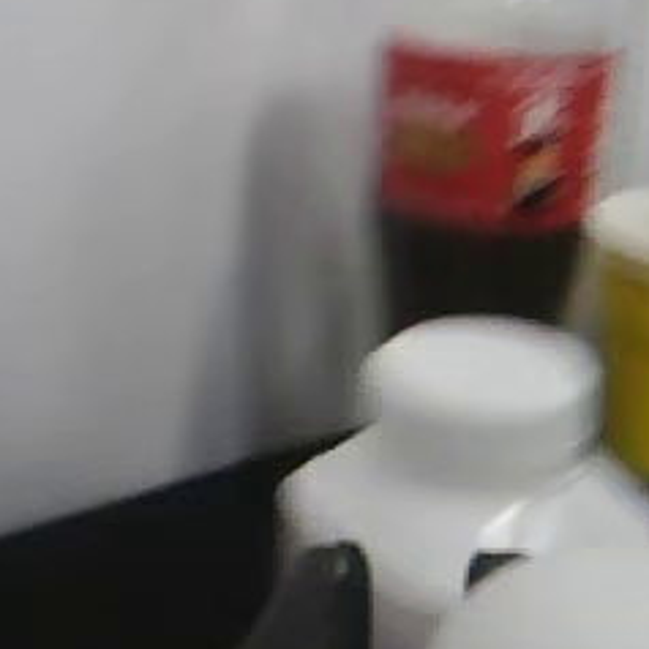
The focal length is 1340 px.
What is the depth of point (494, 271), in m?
0.352
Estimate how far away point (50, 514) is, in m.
0.394
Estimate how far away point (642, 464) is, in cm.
45.3
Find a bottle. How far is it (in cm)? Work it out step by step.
Location: (500, 64)
Endpoints: (393, 14), (608, 25)
Size in pixels = sqrt((608 - 393)^2 + (25 - 14)^2) = 215 px
Real size: about 5.7 cm
Distance from the camera = focal length * real size / size in pixels = 1340 * 5.7 / 215 = 35.5 cm
